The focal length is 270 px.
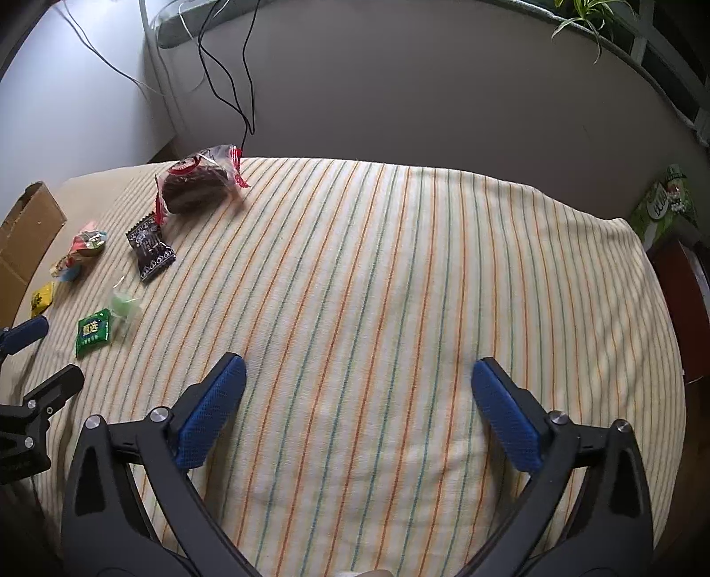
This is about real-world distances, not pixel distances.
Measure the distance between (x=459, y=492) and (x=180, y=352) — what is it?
0.460 feet

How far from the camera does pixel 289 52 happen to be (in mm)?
339

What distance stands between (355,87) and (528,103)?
11.93 inches

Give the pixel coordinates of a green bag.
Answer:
(666, 204)

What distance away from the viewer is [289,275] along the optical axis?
5.25 inches

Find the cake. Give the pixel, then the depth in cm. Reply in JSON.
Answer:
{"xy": [195, 187], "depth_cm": 14.9}

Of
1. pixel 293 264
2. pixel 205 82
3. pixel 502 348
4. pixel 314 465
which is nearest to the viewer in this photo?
pixel 314 465

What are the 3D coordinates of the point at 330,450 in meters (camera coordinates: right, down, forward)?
(-0.010, 0.065, 0.090)

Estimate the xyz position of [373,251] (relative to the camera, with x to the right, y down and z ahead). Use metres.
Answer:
(0.009, -0.015, 0.140)

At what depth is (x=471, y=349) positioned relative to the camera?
0.111m

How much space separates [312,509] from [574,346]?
0.478ft

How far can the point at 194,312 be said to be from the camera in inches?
4.86

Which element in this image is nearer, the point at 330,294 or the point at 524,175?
the point at 330,294

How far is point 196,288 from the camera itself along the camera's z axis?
131mm

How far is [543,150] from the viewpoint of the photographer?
38.4 centimetres

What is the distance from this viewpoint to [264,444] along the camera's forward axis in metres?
0.091

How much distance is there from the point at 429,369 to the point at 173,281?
144 millimetres

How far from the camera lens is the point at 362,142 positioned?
0.475m

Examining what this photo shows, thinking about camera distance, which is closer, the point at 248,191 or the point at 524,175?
the point at 248,191
